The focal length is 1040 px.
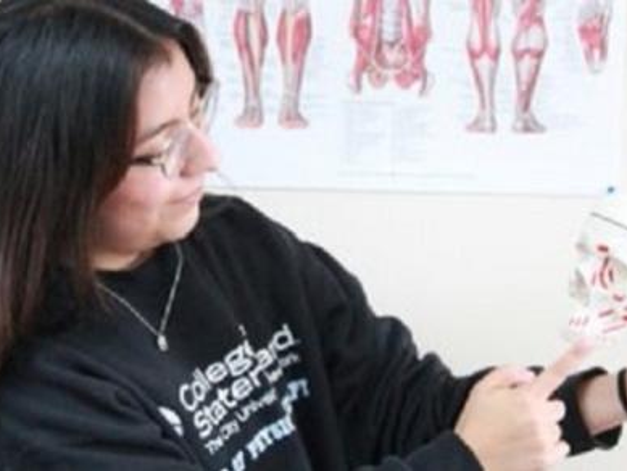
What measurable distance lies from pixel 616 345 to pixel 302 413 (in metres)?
0.35

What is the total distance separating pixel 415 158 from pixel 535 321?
0.68 ft

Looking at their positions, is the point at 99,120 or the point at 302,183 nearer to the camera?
the point at 99,120

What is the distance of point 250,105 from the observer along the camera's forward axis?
1025mm

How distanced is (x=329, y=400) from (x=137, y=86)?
0.35 metres

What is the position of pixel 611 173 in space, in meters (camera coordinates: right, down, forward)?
(0.29, -0.06, 1.02)

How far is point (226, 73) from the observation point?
3.34 ft

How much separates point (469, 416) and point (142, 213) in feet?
0.94

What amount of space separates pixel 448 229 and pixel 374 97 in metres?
0.15

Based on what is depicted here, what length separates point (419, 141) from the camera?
102 cm

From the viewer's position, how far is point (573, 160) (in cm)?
102

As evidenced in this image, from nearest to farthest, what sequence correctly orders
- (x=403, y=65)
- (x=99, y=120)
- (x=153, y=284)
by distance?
1. (x=99, y=120)
2. (x=153, y=284)
3. (x=403, y=65)

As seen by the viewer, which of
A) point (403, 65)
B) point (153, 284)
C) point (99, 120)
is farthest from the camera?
point (403, 65)

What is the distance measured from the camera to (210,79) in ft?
2.75

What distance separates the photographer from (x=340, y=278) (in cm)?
96

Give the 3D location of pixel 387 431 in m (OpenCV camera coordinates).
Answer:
(0.07, 0.18, 0.94)

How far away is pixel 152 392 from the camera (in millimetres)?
770

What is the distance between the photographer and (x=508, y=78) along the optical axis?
101 cm

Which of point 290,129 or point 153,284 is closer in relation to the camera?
point 153,284

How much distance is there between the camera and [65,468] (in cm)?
70

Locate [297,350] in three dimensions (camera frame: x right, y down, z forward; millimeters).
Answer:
(-14, 101, 913)

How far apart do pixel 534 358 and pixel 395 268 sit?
170 millimetres

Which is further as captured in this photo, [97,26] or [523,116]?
[523,116]
